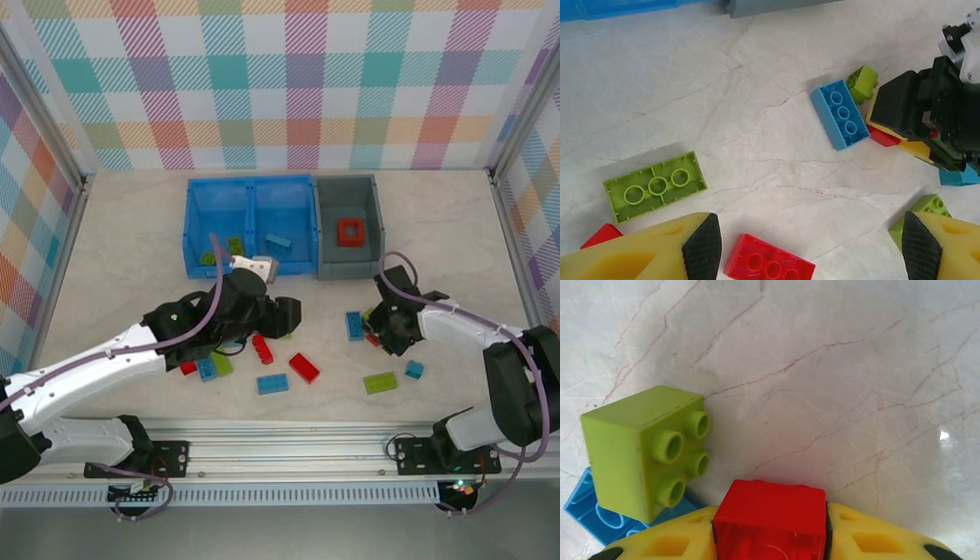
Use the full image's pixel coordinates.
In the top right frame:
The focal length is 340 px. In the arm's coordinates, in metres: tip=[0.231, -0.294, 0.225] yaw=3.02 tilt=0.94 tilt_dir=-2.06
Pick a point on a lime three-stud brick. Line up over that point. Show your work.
Lime three-stud brick: at (655, 184)
Going straight down, the gripper lands at: (691, 240)
Offset right in the image ~ -0.033 m
Offset up in the image ~ 0.037 m
Image right, in the arm's axes = (cos(yaw), sin(yaw)) = (cos(3.02), sin(3.02)) = (-0.993, 0.121)
Image up, in the arm's axes = (-sin(yaw), cos(yaw)) = (-0.121, -0.993)
Move = offset right * image right + offset up * image up = -0.033 * (-0.993, 0.121) + 0.037 * (-0.121, -0.993) = (0.028, -0.041) m
New position = tip + move = (0.231, -0.294) + (0.028, -0.041) = (0.259, -0.335) m
Length of the move = sqrt(0.028**2 + (-0.041)**2) = 0.050 m
Lined up to begin with (within 0.02 m)? 0.050 >= 0.02, so no
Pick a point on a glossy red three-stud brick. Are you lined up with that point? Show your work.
Glossy red three-stud brick: at (771, 269)
Going straight down, the gripper lands at: (691, 240)
Offset right in the image ~ 0.059 m
Offset up in the image ~ -0.020 m
Image right, in the arm's axes = (cos(yaw), sin(yaw)) = (cos(3.02), sin(3.02)) = (-0.993, 0.121)
Image up, in the arm's axes = (-sin(yaw), cos(yaw)) = (-0.121, -0.993)
Move = offset right * image right + offset up * image up = 0.059 * (-0.993, 0.121) + (-0.020) * (-0.121, -0.993) = (-0.056, 0.027) m
New position = tip + move = (0.231, -0.294) + (-0.056, 0.027) = (0.175, -0.267) m
Length of the move = sqrt((-0.056)**2 + 0.027**2) = 0.062 m
Lined up (within 0.02 m)? 0.062 >= 0.02, so no
